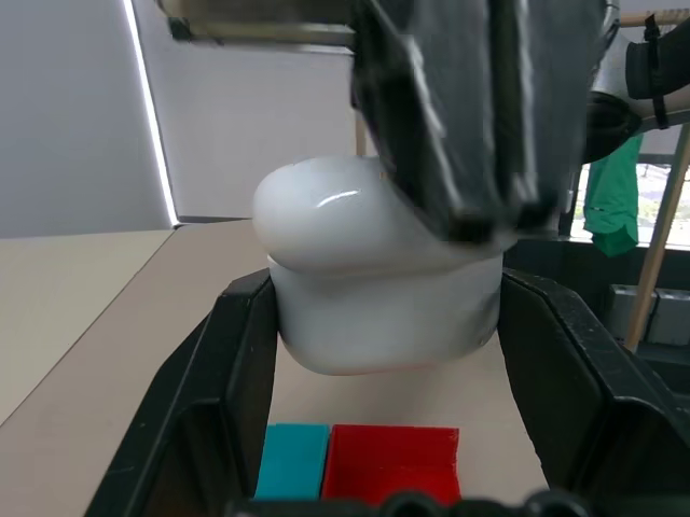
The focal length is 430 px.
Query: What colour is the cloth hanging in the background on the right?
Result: The hanging cloth is green.
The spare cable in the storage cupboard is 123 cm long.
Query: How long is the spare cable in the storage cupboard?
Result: 123 cm
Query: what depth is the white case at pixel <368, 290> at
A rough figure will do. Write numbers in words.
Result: eight centimetres
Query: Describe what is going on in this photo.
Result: A gripper with black fingers holds a glossy white rounded object above a pale tabletop, and another dark, blurry gripper-like part reaches down close to it. A teal square and a red open box sit side by side on the table below. A grey wall with a bright strip of light is behind, and a green cloth hangs on the right.
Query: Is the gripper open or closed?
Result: Closed around an object
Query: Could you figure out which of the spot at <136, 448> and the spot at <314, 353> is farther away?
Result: the spot at <314, 353>
